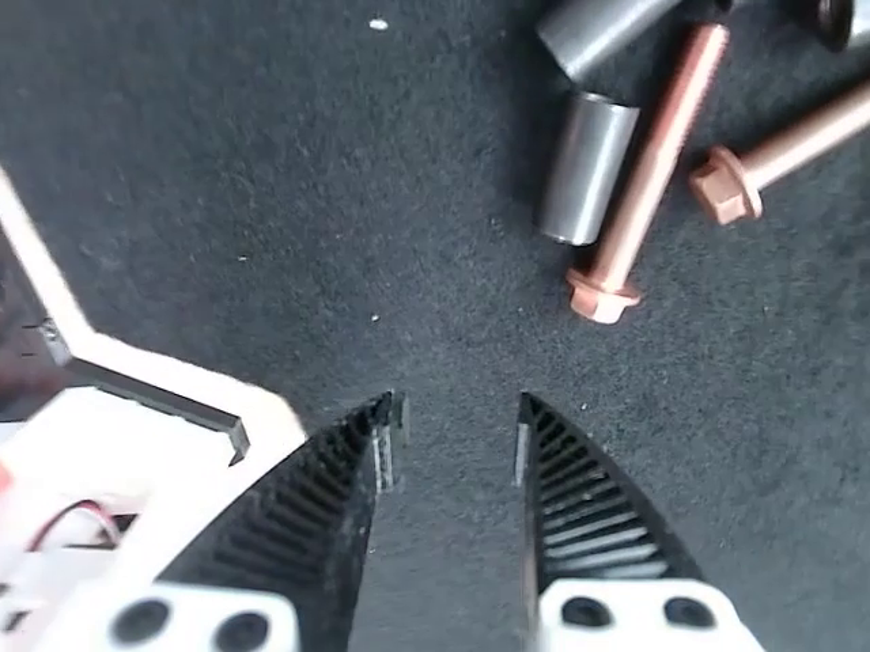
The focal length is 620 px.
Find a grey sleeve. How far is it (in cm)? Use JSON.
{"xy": [587, 169], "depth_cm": 16.7}
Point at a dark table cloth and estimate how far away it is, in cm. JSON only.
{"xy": [205, 163], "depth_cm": 18.0}
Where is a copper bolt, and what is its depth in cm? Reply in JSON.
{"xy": [651, 178], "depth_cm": 17.3}
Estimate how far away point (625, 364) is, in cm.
20.6
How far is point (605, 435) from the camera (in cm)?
22.0
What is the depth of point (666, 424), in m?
0.215
